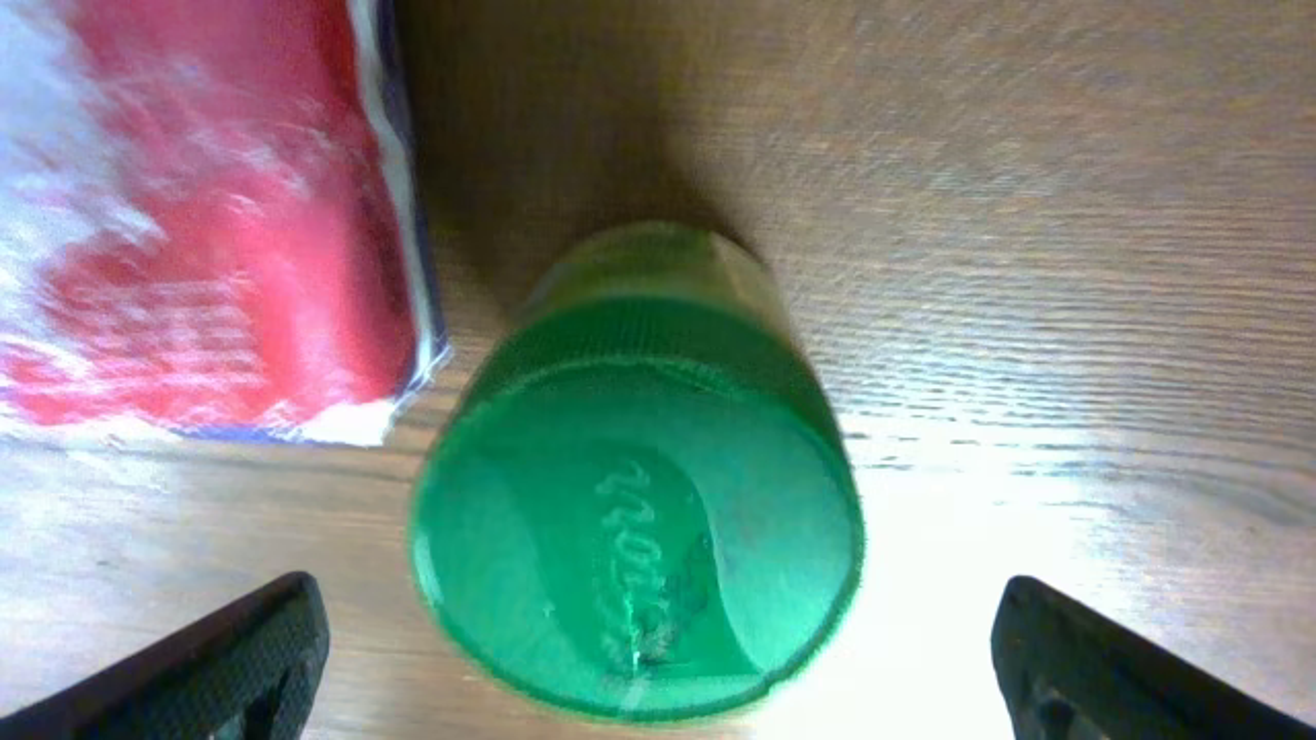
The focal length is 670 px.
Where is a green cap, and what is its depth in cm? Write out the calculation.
Position in the image: (638, 527)
Endpoints: (463, 404), (841, 614)
Span in pixels = sqrt((841 - 463)^2 + (614 - 404)^2) = 432 px
Real span: about 5.4 cm
Distance = focal length * real span / span in pixels = 670 * 5.4 / 432 = 8.4 cm
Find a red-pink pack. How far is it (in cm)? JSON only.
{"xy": [221, 299], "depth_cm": 10.8}
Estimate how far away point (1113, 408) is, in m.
0.17
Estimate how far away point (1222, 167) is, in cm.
14.8
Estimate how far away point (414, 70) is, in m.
0.15
